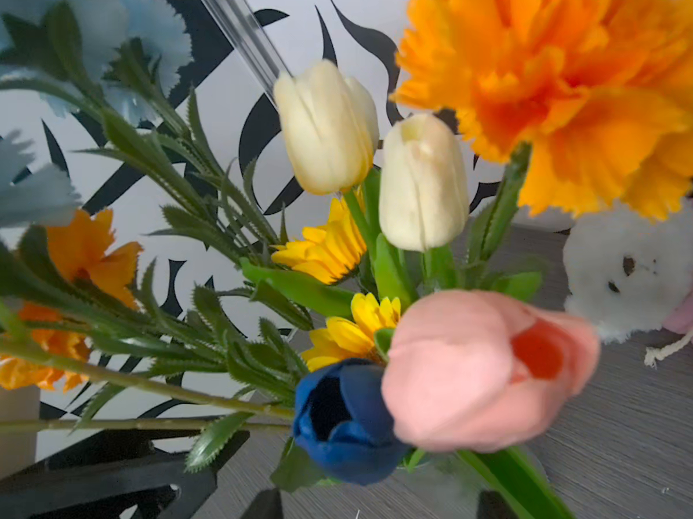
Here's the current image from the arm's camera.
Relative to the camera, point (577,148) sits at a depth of 8 centimeters.
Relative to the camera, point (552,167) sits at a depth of 8 centimeters.
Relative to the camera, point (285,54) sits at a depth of 56 centimeters.
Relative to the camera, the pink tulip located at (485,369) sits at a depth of 6 centimeters.
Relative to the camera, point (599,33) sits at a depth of 7 centimeters.
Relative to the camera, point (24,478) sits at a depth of 16 centimeters.
